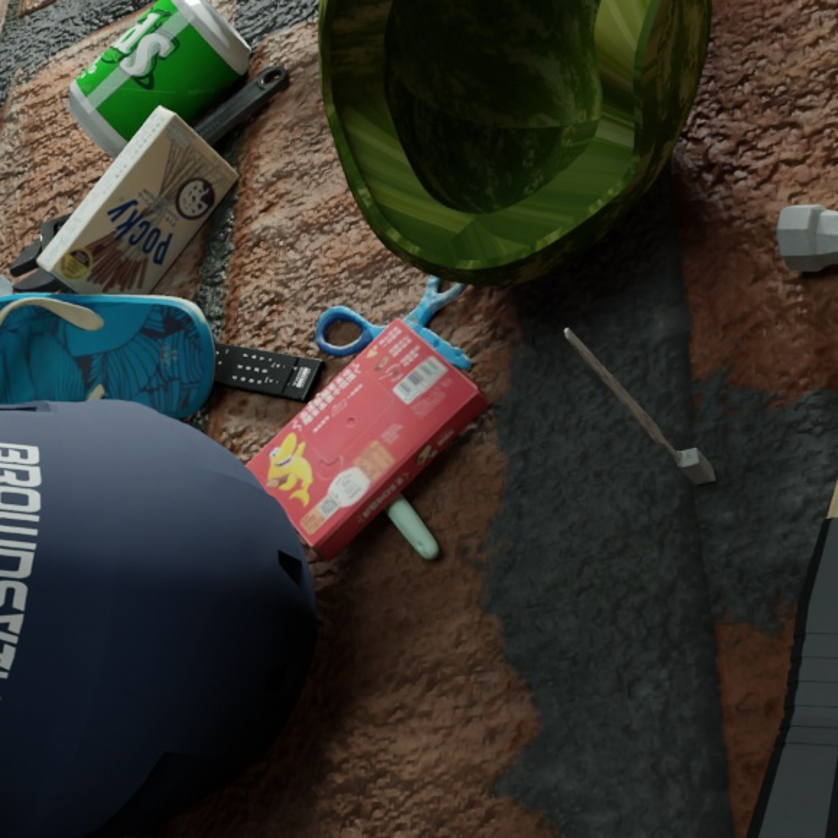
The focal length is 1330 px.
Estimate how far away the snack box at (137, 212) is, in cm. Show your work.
Edges: (202, 138), (79, 293)
Actual size across the line of sight ≈ 14.9 cm
Apparent size = √((202 - 79)² + (293 - 138)²) = 198 px
Depth = focal length · actual size / apparent size = 1330 · 14.9 / 198 = 100.1 cm
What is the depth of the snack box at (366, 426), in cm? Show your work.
Edges: (445, 357), (286, 515)
Actual size across the line of sight ≈ 13.3 cm
Apparent size = √((445 - 286)² + (515 - 357)²) = 224 px
Depth = focal length · actual size / apparent size = 1330 · 13.3 / 224 = 79.0 cm
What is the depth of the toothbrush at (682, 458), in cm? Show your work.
Edges: (567, 327), (708, 484)
Actual size across the line of sight ≈ 9.8 cm
Apparent size = √((708 - 567)² + (484 - 327)²) = 211 px
Depth = focal length · actual size / apparent size = 1330 · 9.8 / 211 = 61.8 cm
